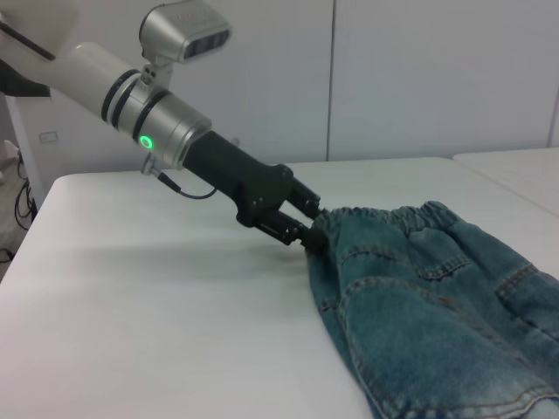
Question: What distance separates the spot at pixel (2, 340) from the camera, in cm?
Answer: Measured from the camera, the spot at pixel (2, 340) is 40 centimetres away.

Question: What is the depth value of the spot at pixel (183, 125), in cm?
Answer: The distance from the camera to the spot at pixel (183, 125) is 44 centimetres.

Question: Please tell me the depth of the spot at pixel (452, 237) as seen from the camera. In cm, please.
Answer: Seen from the camera, the spot at pixel (452, 237) lies at a depth of 46 centimetres.

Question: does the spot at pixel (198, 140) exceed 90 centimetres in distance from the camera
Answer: No

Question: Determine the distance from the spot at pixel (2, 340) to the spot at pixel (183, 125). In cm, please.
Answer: The direct distance between the spot at pixel (2, 340) and the spot at pixel (183, 125) works out to 21 centimetres.

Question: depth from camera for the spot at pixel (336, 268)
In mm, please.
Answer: The spot at pixel (336, 268) appears at a camera distance of 424 millimetres.

